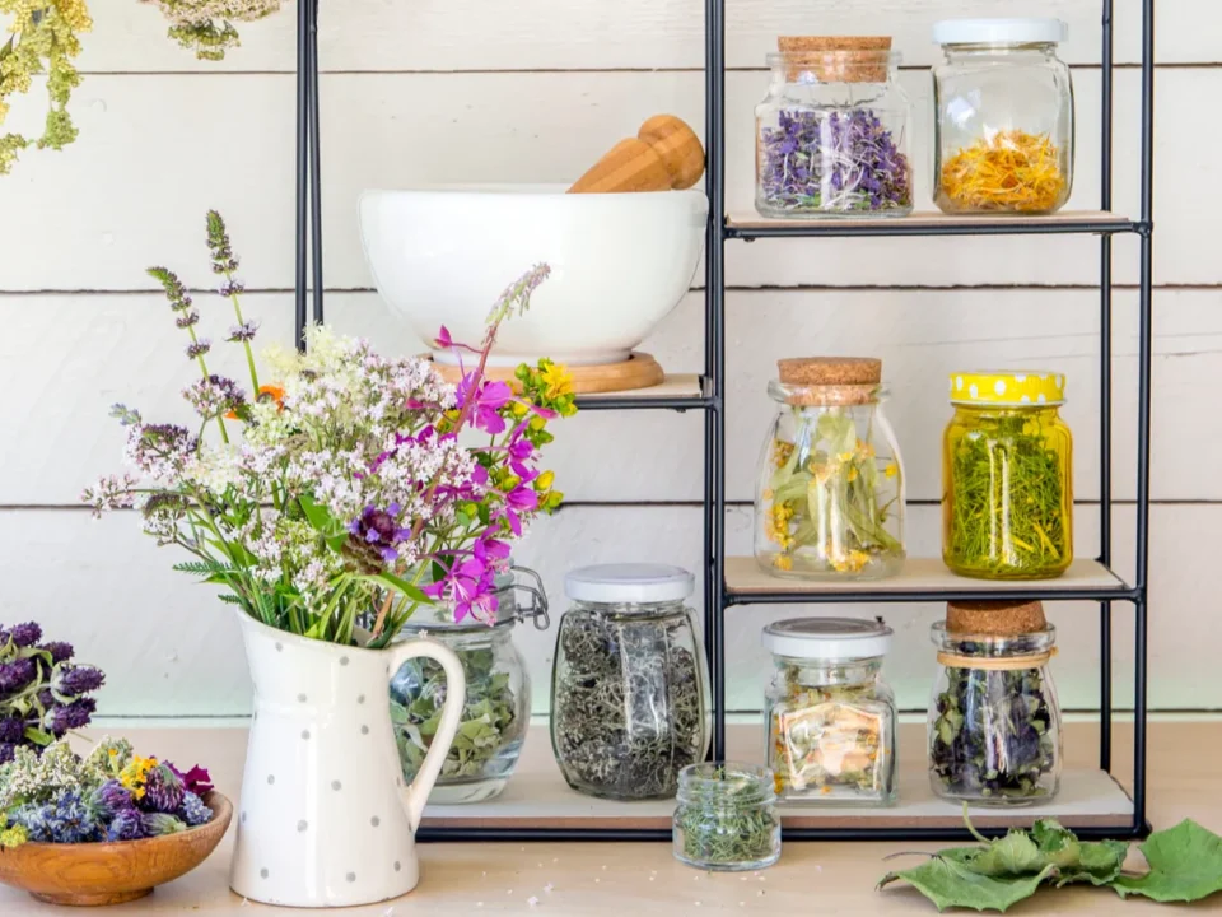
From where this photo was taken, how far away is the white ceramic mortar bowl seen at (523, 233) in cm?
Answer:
About 129 centimetres.
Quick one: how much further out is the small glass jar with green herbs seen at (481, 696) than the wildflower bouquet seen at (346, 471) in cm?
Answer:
It's 18 centimetres deeper.
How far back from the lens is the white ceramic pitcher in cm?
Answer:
Looks like 123 centimetres.
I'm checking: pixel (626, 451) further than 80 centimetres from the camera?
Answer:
yes
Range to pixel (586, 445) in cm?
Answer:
155 centimetres from the camera.
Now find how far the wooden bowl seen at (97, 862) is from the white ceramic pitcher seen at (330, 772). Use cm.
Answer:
12 centimetres or so.
